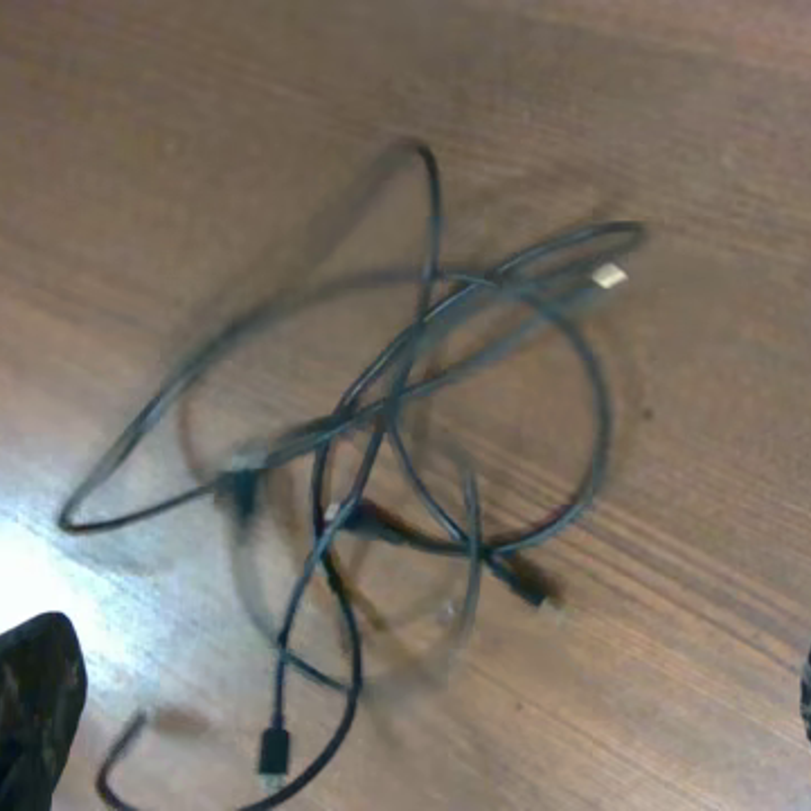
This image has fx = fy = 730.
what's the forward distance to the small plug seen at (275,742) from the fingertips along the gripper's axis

Approx. 8.3 inches.

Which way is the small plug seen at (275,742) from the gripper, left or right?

Left.

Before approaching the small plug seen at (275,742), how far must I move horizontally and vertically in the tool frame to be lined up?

Left: 3.6 inches, then down: 10.2 inches.

